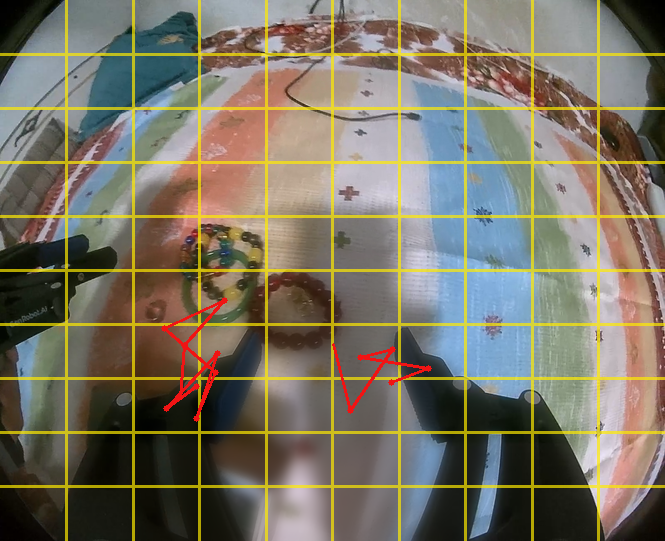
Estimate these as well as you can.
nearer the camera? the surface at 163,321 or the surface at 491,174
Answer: The surface at 163,321.
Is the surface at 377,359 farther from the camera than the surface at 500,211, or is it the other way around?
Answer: The surface at 500,211.
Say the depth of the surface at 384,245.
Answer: ~213 mm.
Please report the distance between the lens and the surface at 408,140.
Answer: ~280 mm.
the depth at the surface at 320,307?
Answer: ~196 mm.
